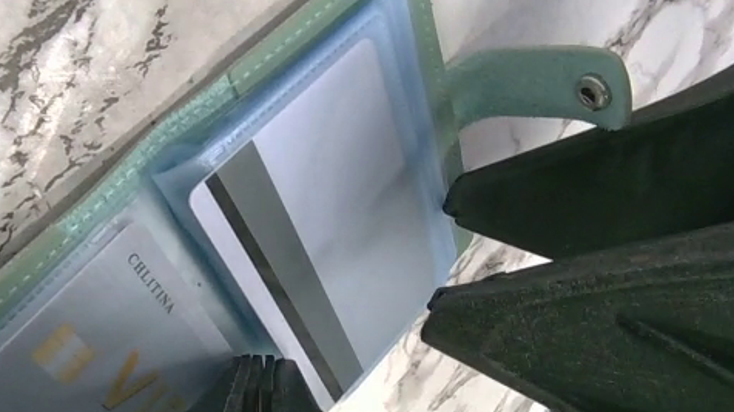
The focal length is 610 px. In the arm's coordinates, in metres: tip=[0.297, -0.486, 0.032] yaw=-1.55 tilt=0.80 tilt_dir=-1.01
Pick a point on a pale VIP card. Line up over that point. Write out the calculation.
Pale VIP card: pixel (67, 391)
Going straight down, the gripper lands at: (263, 371)
Offset right in the image ~ -0.046 m
Offset up in the image ~ 0.015 m, after correcting for the viewing angle (in raw pixels, the point is below the landing spot)
Image right, in the arm's axes = (cos(yaw), sin(yaw)) = (cos(-1.55), sin(-1.55)) = (0.021, -1.000)
Image up, in the arm's axes = (-sin(yaw), cos(yaw)) = (1.000, 0.021)
Move = offset right * image right + offset up * image up = -0.046 * (0.021, -1.000) + 0.015 * (1.000, 0.021) = (0.014, 0.046) m
Goal = tip + move = (0.297, -0.486) + (0.014, 0.046) = (0.311, -0.440) m
Length of the move = sqrt(0.014**2 + 0.046**2) = 0.048 m
Lined up before the move (within 0.02 m)? 0.048 >= 0.02, so no
